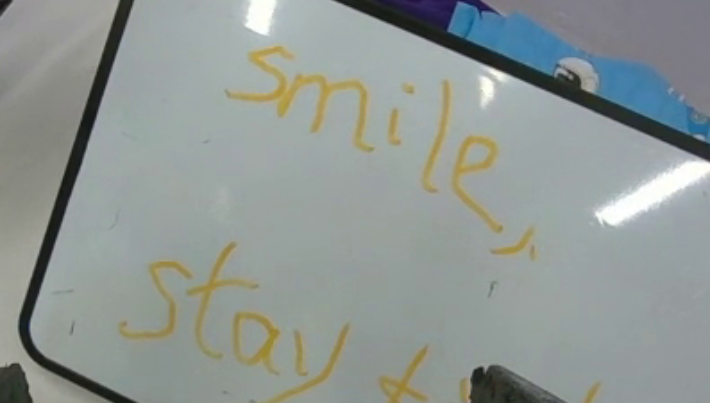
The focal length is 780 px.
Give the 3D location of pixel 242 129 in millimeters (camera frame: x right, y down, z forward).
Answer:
(-48, -30, 329)

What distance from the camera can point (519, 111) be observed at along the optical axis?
0.318 metres

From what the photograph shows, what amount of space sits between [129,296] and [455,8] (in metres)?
0.366

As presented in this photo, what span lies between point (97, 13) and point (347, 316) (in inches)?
13.65

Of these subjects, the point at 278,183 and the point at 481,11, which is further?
the point at 481,11

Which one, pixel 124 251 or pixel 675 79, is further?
pixel 675 79

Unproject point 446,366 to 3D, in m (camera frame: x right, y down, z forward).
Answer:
(0.039, 0.072, 0.337)

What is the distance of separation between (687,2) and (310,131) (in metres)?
0.474

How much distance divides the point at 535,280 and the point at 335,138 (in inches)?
3.97

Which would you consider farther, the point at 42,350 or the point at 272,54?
the point at 42,350

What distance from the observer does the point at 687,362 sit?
0.328 meters

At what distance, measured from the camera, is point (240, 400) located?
34.7cm

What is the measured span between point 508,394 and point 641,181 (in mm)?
211

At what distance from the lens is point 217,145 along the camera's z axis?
33.0 centimetres

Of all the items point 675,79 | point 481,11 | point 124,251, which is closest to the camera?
point 124,251

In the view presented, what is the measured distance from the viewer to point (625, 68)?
63.9 cm

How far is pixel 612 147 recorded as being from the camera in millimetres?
317

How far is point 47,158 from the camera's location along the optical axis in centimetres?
46.2

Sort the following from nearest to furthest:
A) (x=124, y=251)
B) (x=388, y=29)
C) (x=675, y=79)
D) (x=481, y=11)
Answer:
(x=388, y=29) < (x=124, y=251) < (x=481, y=11) < (x=675, y=79)

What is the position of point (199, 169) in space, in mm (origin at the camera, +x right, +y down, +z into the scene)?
(-68, -14, 332)

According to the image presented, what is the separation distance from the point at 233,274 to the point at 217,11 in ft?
0.363

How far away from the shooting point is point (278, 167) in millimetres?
330

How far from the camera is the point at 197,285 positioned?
0.341 m
